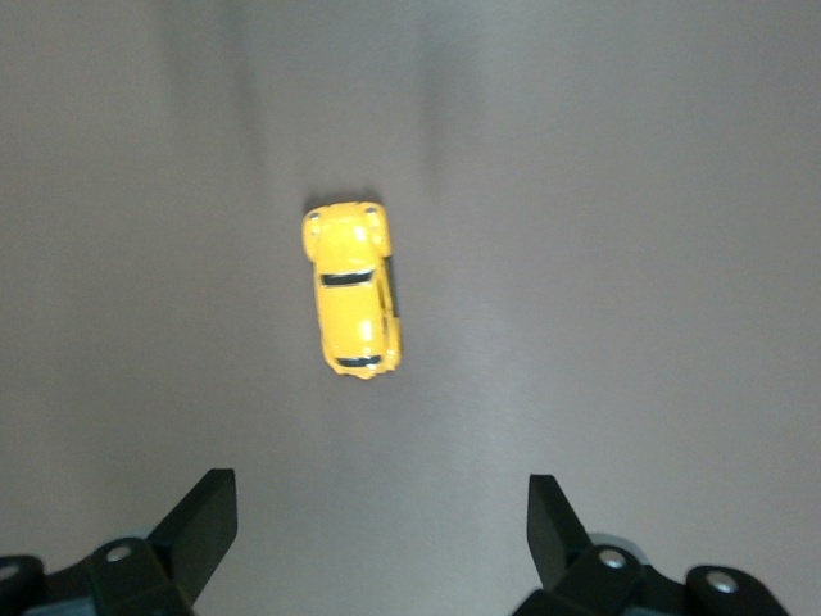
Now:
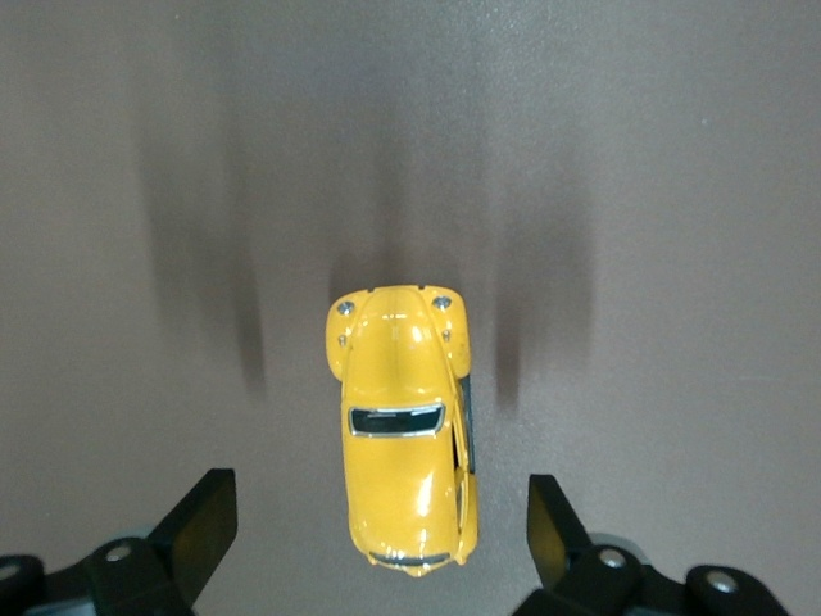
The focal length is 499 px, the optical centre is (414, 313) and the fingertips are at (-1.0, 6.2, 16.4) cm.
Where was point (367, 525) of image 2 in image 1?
[333, 342]
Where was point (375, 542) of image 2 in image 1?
[339, 353]
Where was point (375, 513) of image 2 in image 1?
[337, 334]
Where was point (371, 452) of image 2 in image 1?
[333, 296]
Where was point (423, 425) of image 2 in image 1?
[362, 280]
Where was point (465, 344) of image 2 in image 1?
[386, 235]
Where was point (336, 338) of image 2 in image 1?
[309, 234]
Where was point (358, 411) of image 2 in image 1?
[325, 275]
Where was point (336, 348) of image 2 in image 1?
[309, 240]
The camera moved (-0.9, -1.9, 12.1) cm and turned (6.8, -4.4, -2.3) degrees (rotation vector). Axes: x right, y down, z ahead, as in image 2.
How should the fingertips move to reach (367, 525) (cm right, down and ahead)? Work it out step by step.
Same point in image 1: (333, 342)
Lens distortion: small
With the camera's turn undone = (333, 342) rotated by (-6.8, 4.4, 2.3) degrees = (369, 399)
Shift in y = 399 - 525 = -126 px
Pixels from centre = 399 - 313 = 86 px
Depth = (focal length · move down - pixels from centre · move ahead) / shift = (499 · (-1.9) - 86 · 12.1) / (-126) = (-948.1 - 1040.6) / (-126) = -1988.7 / (-126) = 15.8 cm
Right of the camera = (x - centre x) · depth / focal length = (367 - 414) · 15.8 / 499 = -1.5 cm
Down from the camera = (y - centre y) · depth / focal length = (525 - 313) · 15.8 / 499 = 6.7 cm
From the fingertips = (right, down, depth) - fingertips = (-1.5, 6.7, 15.8) - (-1.0, 6.2, 16.4) = (-0.5, 0.5, -0.6) cm
Between the fingers? yes
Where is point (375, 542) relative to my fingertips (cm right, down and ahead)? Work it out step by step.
Same point in image 1: (339, 353)
Lens distortion: small
With the camera's turn undone = (339, 353) rotated by (-6.8, 4.4, 2.3) degrees = (374, 411)
Shift in y = 411 - 542 = -131 px
Pixels from centre = 411 - 313 = 98 px
Depth = (focal length · move down - pixels from centre · move ahead) / shift = (499 · (-1.9) - 98 · 12.1) / (-131) = (-948.1 - 1185.8) / (-131) = -2133.9 / (-131) = 16.3 cm
Right of the camera = (x - centre x) · depth / focal length = (375 - 414) · 16.3 / 499 = -1.3 cm
Down from the camera = (y - centre y) · depth / focal length = (542 - 313) · 16.3 / 499 = 7.5 cm
From the fingertips = (right, down, depth) - fingertips = (-1.3, 7.5, 16.3) - (-1.0, 6.2, 16.4) = (-0.3, 1.3, -0.1) cm
Between the fingers? maybe
